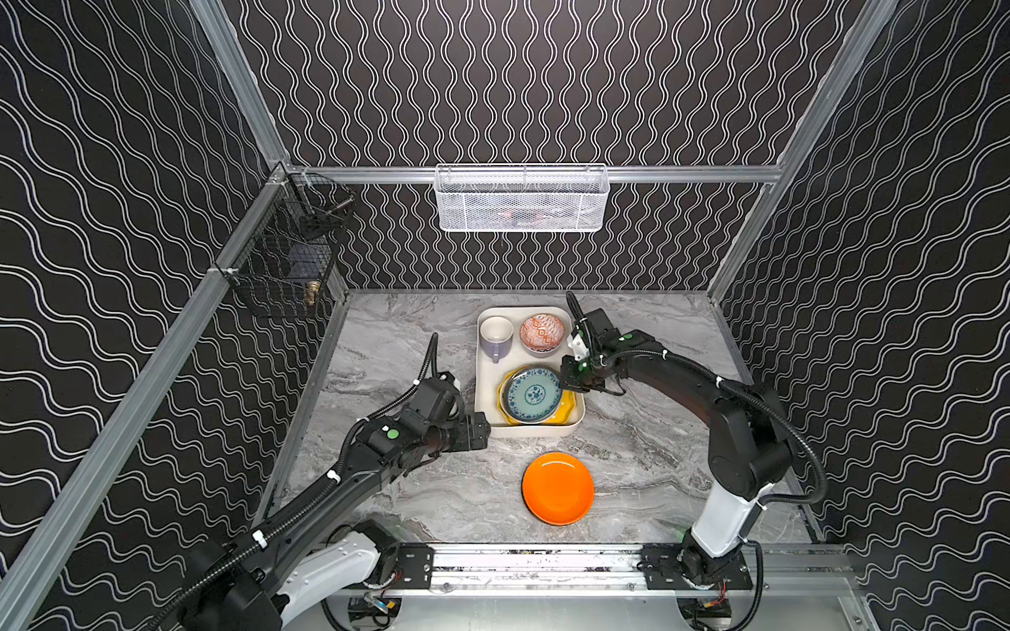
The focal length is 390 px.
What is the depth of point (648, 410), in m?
0.97
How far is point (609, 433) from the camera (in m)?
0.94
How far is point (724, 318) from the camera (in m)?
1.23
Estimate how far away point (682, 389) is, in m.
0.56
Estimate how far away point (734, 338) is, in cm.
117.7
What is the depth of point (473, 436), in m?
0.72
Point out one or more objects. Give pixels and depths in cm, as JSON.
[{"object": "lavender mug", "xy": [496, 334], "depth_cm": 107.6}, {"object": "orange rimmed plate underneath", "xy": [555, 479], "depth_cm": 85.3}, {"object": "red patterned bowl", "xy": [543, 335], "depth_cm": 107.3}, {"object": "lavender bowl", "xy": [537, 345], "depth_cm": 106.1}]
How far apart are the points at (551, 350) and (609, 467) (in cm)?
30.6
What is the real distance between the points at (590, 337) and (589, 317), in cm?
3.9
